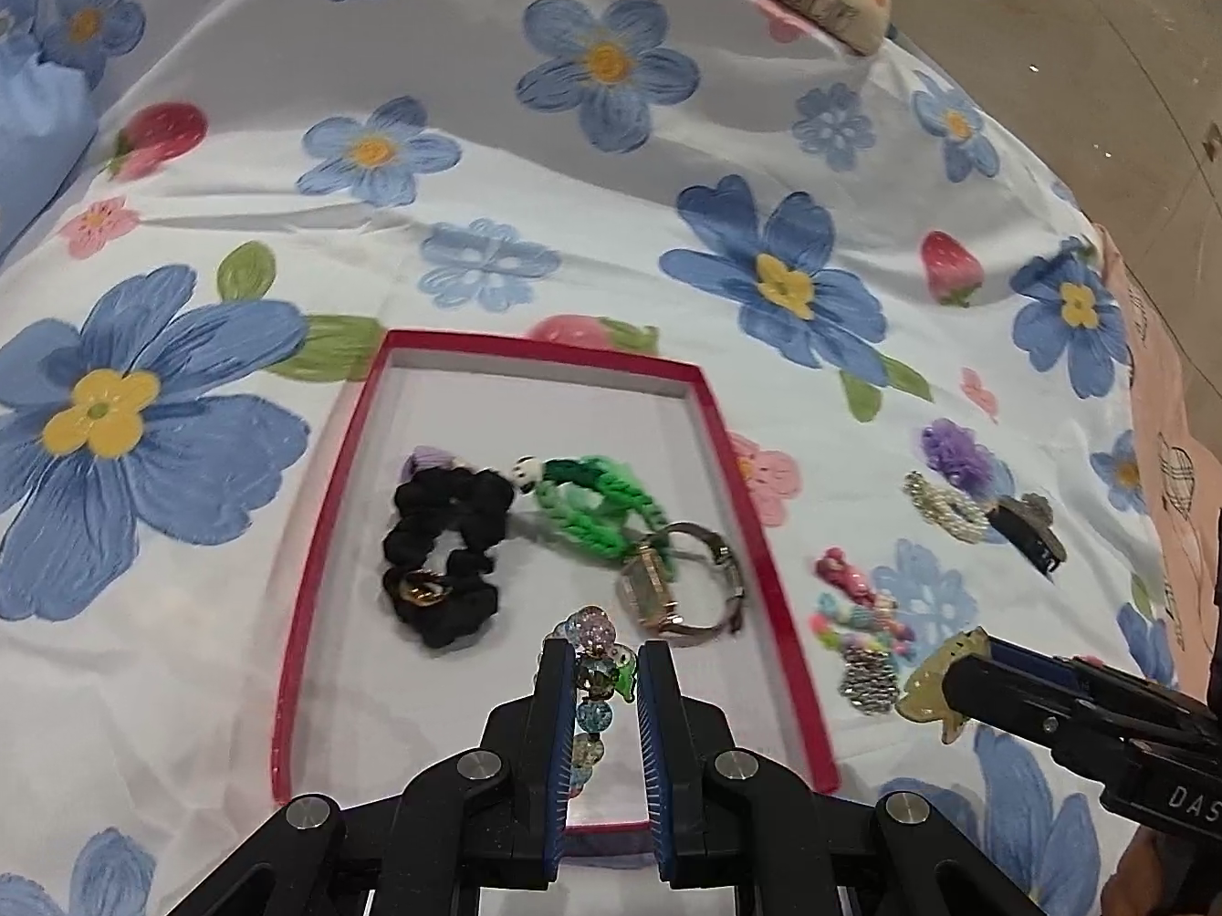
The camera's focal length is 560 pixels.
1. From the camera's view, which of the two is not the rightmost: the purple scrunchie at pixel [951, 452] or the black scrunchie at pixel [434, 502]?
the black scrunchie
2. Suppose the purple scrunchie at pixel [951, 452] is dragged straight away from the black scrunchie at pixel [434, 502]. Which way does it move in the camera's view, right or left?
right
